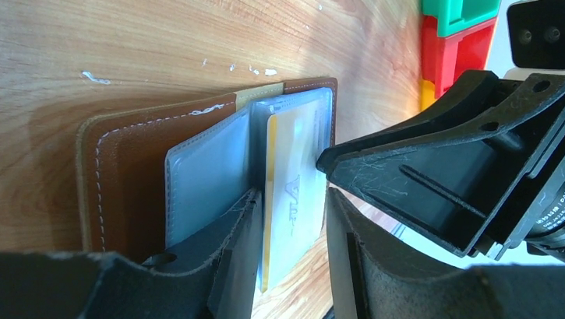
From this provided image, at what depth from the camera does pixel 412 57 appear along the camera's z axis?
40.3cm

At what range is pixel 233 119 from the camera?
0.12 meters

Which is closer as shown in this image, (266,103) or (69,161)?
(69,161)

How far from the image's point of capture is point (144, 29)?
0.09 metres

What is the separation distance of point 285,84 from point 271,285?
99mm

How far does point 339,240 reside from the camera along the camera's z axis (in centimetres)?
9.7

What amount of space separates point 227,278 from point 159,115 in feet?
0.17

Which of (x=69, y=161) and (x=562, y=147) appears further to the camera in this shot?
(x=562, y=147)

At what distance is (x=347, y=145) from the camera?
186 millimetres

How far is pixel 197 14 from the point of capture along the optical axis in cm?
10.6

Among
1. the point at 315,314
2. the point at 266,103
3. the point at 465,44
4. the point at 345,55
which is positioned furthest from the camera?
the point at 465,44

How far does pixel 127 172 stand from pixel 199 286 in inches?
2.12

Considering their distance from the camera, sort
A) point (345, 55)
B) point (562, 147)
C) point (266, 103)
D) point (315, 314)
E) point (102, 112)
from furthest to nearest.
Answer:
point (315, 314), point (345, 55), point (562, 147), point (266, 103), point (102, 112)

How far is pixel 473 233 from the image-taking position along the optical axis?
0.537ft

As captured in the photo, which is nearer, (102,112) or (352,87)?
(102,112)

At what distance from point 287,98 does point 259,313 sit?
0.421 feet

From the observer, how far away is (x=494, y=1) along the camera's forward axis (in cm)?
36.8

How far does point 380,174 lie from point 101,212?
0.12 m

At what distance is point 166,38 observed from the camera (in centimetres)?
9.8

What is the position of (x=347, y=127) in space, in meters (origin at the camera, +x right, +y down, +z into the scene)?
(0.049, -0.025, 0.255)

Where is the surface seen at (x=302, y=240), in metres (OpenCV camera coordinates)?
(0.012, 0.045, 0.190)

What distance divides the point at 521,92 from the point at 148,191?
0.576ft

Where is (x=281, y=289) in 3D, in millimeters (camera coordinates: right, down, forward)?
(0, 84, 219)
